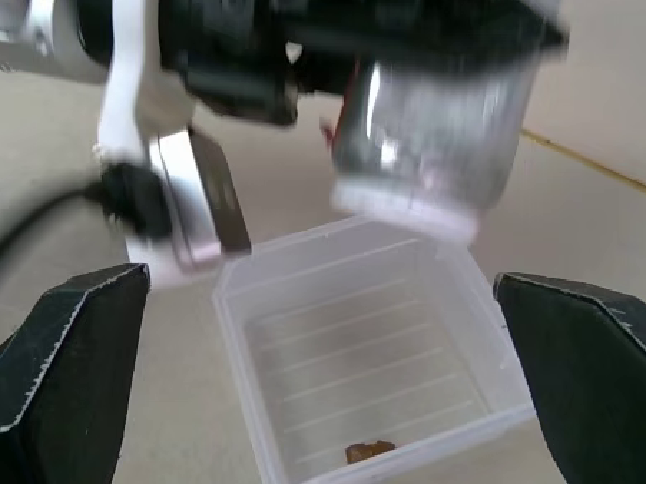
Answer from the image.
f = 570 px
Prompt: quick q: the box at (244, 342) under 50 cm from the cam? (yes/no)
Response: Yes.

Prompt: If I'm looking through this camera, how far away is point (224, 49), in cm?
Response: 15 cm.

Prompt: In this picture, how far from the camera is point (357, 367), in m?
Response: 0.25 m.

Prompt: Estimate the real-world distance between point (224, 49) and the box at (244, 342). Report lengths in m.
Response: 0.15 m.

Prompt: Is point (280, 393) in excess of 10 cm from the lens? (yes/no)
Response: Yes.

